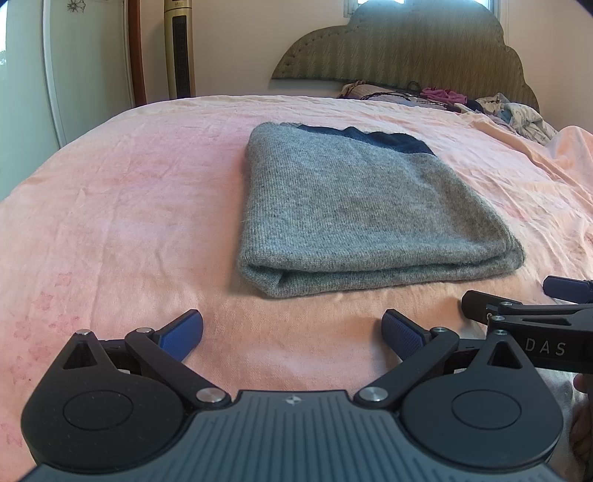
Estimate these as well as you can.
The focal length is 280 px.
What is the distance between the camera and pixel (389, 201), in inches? 7.4 in.
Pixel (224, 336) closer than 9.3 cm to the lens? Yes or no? No.
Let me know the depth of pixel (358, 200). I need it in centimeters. 18.8 cm.
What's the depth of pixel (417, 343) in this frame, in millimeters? 94 mm.
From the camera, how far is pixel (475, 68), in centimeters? 115.7 cm.
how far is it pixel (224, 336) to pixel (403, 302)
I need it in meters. 0.106 m.
